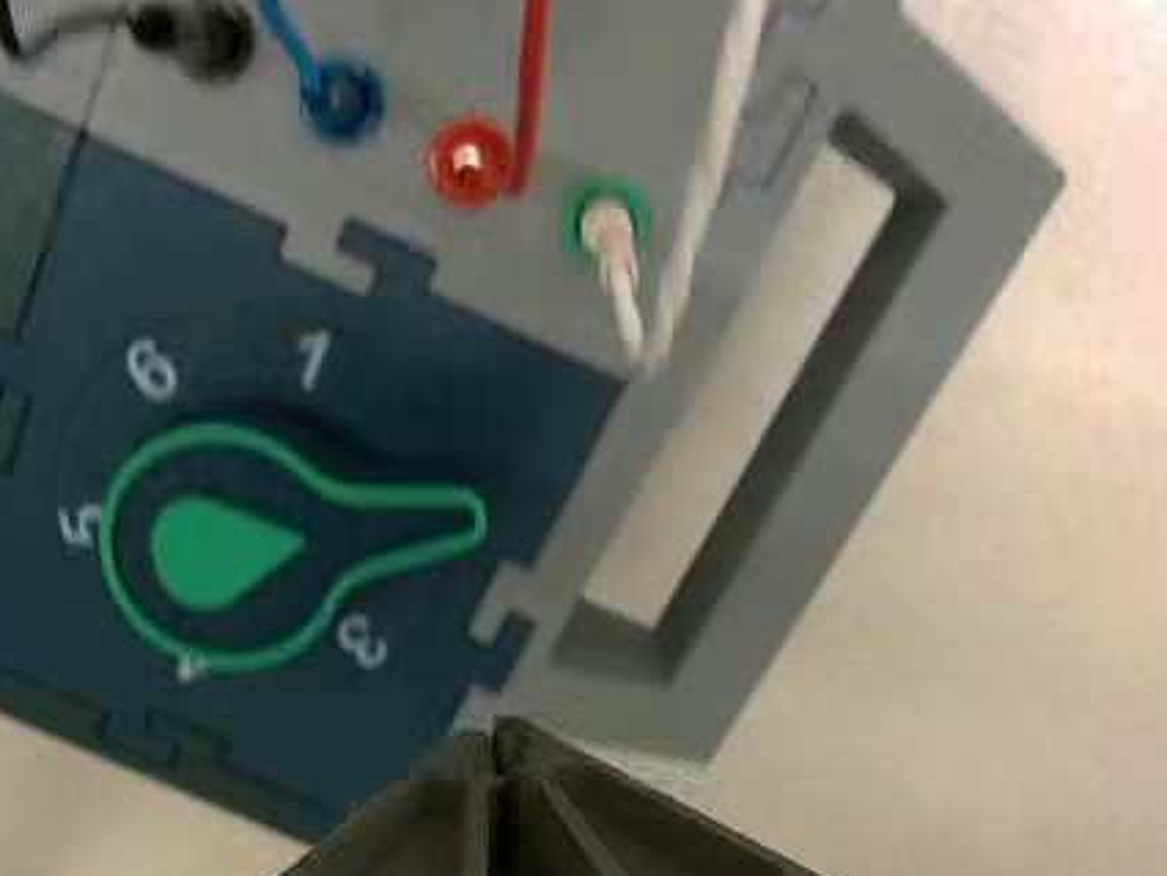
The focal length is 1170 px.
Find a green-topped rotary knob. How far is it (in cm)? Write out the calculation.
Pixel: (218, 553)
Endpoints: (252, 672), (311, 460)
Size in the image = sqrt((311 - 252)^2 + (672 - 460)^2) = 220 px
True size ≈ 3.8 cm
Depth = focal length * true size / size in the image = 1170 * 3.8 / 220 = 20.2 cm
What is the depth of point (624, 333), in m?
0.187
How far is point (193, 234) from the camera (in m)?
0.194
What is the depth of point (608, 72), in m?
0.180
